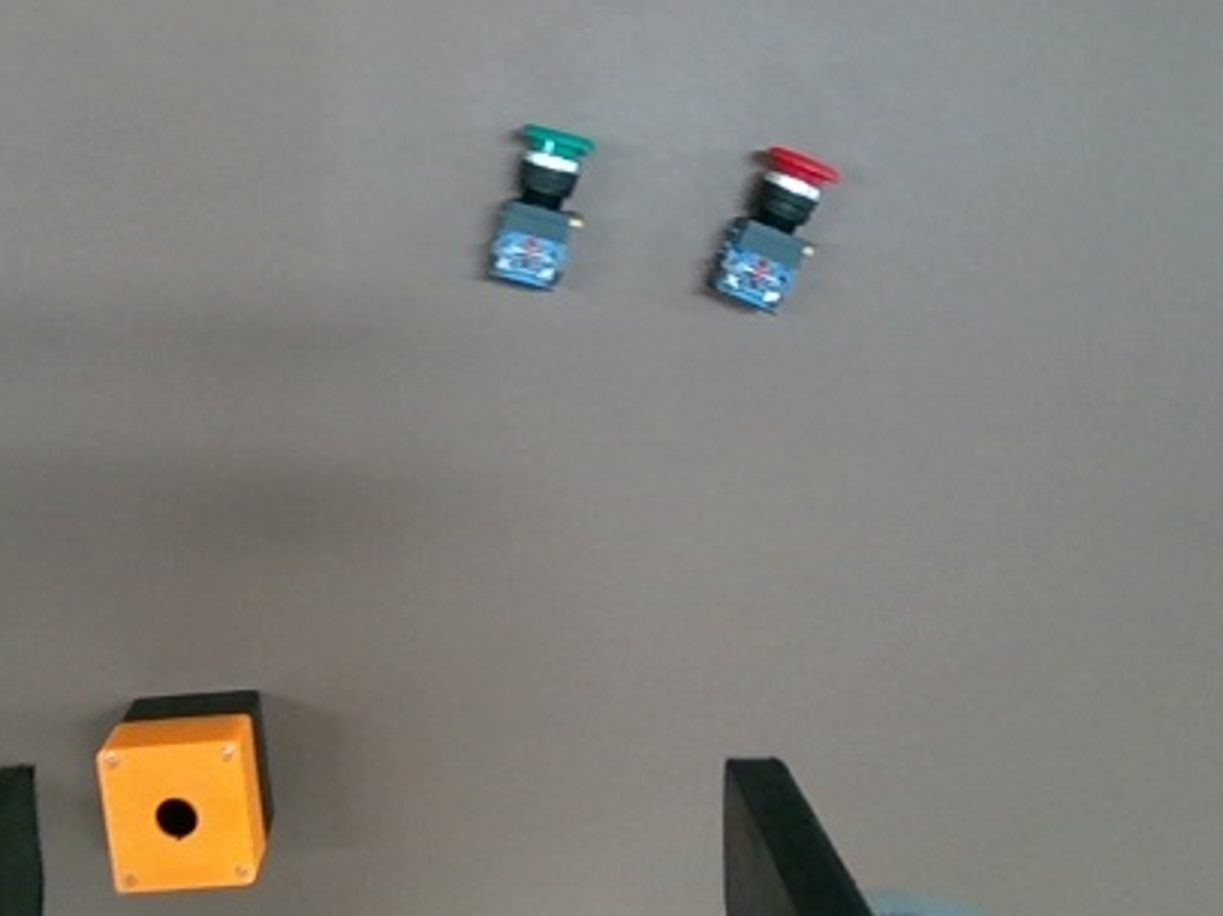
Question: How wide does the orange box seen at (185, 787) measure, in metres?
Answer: 0.082 metres

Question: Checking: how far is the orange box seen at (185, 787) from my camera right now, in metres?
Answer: 0.580 metres

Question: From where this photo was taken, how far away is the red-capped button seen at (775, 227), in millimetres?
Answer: 580 millimetres

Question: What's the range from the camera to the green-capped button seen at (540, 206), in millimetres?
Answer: 582 millimetres

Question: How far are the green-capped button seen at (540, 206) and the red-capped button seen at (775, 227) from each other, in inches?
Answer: 4.6 inches

